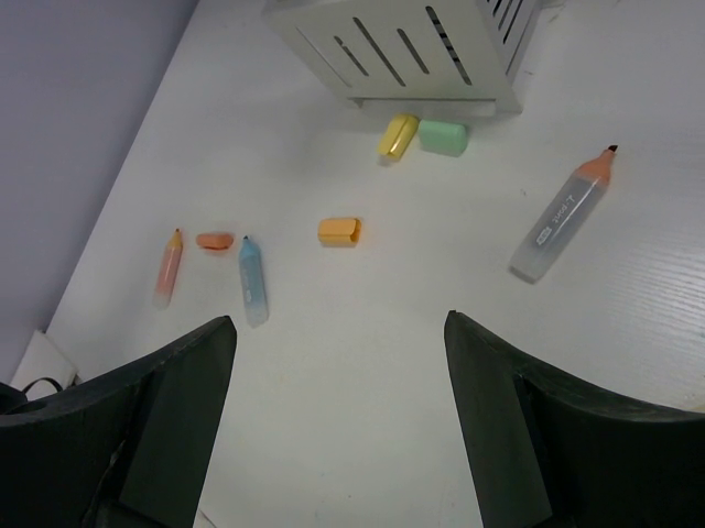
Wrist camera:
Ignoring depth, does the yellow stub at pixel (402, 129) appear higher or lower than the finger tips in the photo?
Higher.
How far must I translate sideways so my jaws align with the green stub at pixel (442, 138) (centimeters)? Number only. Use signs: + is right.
7.8
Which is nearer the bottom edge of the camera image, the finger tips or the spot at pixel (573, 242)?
The finger tips.
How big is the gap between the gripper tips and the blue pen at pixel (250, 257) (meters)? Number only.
0.320
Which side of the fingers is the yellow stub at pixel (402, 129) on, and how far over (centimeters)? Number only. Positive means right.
4.9
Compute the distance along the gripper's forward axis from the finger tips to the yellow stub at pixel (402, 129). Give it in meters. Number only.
0.260
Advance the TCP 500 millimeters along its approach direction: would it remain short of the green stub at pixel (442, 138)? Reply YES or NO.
NO.
